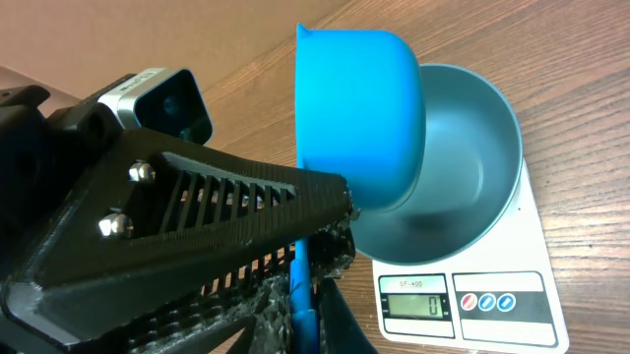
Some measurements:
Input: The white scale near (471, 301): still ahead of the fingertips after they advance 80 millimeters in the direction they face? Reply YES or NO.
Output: YES
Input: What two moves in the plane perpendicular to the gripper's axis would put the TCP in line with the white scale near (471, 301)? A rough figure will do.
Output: right: 137 millimeters and down: 143 millimeters
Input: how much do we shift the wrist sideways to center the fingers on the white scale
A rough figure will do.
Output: right: 137 millimeters
